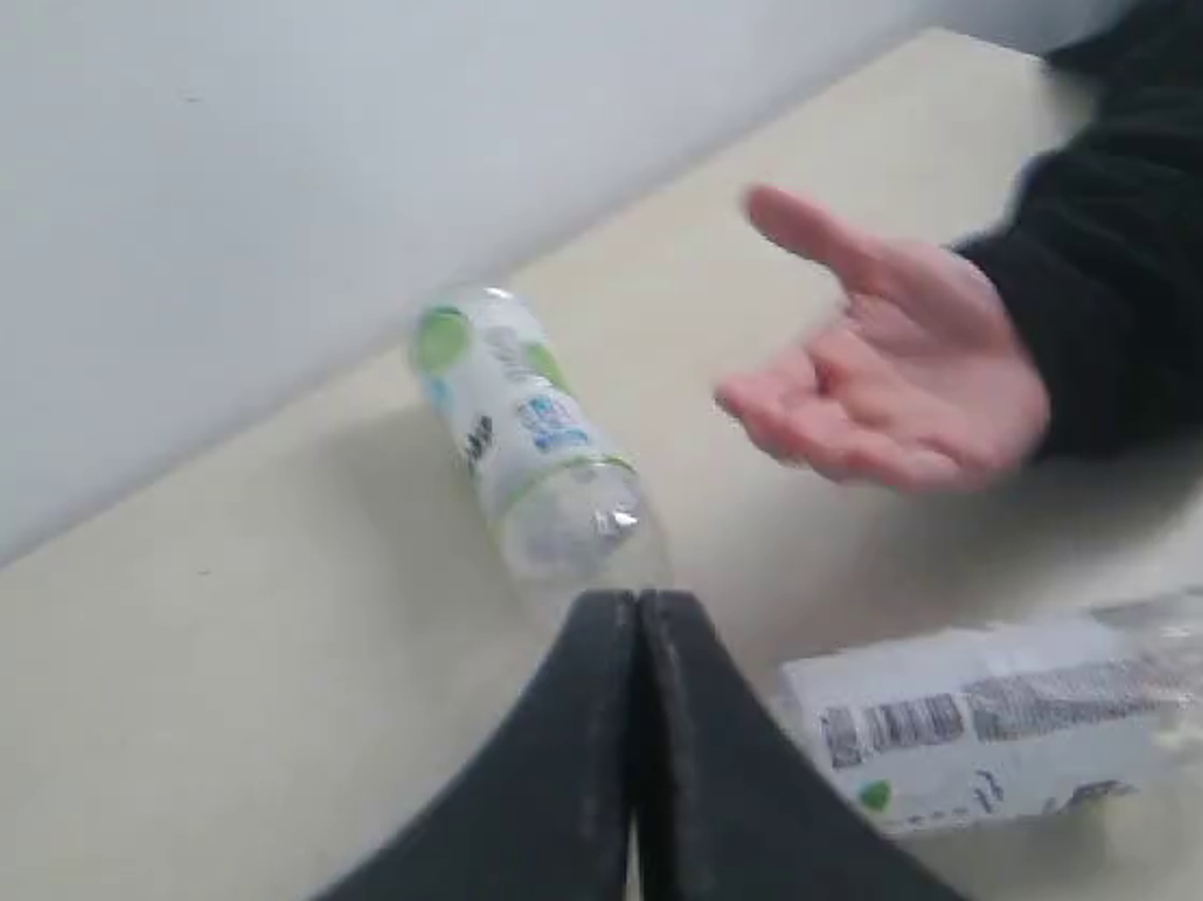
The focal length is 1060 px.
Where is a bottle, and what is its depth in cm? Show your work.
Location: (946, 730)
Edges: (1023, 624), (1055, 810)
Span in pixels = √((1055 − 1023)² + (810 − 624)²) = 189 px
True span ≈ 6.1 cm
Distance from the camera = focal length × true span / span in pixels = 1060 × 6.1 / 189 = 34.2 cm
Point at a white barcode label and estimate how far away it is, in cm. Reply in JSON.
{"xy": [1002, 724], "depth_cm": 34.9}
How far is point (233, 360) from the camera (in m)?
0.524
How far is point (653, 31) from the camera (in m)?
0.615
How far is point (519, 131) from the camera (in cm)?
58.0
